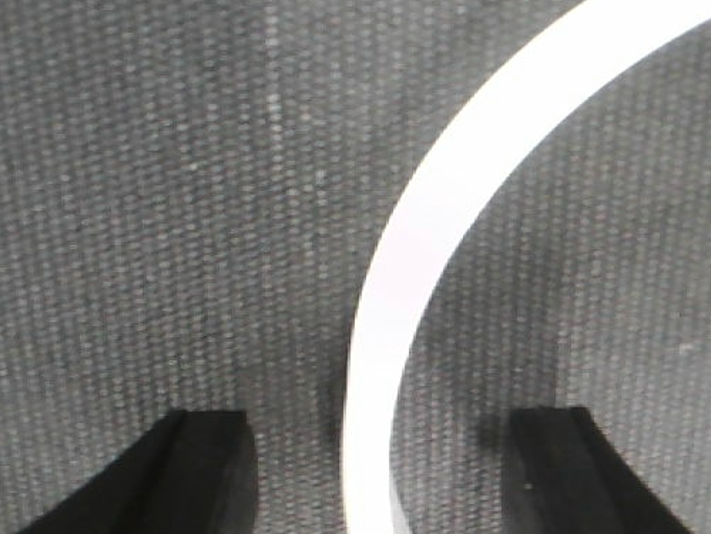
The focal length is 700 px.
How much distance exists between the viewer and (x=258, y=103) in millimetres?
102

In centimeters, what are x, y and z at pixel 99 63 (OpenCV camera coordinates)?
(-3.6, -2.9, 10.0)

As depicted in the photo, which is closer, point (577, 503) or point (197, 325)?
point (577, 503)

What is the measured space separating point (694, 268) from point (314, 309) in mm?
61

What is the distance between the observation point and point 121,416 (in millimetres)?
117

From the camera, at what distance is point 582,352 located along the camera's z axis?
11.6 centimetres

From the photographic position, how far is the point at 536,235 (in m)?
0.110

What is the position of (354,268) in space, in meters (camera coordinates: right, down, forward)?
(0.000, 0.000, 0.110)

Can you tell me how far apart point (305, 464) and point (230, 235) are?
0.042m

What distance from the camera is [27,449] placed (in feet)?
0.389

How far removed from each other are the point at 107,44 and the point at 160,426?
54 millimetres

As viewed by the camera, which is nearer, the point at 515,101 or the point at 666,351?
the point at 515,101

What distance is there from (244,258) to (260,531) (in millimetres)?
49

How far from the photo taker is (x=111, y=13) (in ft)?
0.322

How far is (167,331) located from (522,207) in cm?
5.9

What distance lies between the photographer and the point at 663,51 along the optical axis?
0.331 feet

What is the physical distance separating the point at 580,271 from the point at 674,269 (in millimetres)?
15

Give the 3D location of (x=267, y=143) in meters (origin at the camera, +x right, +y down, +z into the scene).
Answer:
(-0.013, -0.018, 0.104)

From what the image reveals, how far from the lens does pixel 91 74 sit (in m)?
0.101

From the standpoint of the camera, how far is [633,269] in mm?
111
